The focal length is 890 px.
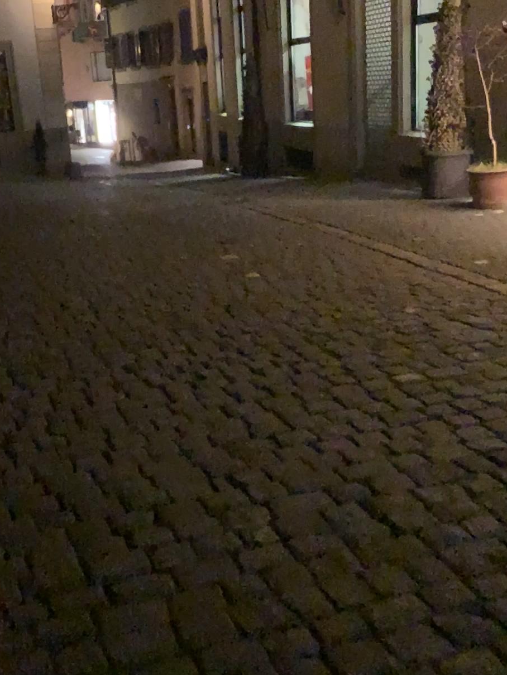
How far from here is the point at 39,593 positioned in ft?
7.92

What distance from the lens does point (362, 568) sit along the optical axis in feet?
8.11

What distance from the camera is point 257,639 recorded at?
2174 mm

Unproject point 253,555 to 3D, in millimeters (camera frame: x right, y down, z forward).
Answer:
(-1, 625, 2563)

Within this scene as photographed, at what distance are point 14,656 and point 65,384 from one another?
2032 mm

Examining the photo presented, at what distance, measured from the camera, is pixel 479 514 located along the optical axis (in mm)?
2743

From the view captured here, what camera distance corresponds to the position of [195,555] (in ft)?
8.46

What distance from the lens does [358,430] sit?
343 cm

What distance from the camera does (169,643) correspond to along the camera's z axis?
2165 millimetres

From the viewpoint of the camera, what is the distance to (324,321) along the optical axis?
4.92m

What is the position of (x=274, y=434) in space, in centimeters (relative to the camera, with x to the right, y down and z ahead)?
(8, 37, 342)

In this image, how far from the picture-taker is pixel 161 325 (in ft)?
16.2

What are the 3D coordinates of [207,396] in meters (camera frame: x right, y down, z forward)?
(-0.20, 0.26, 3.85)
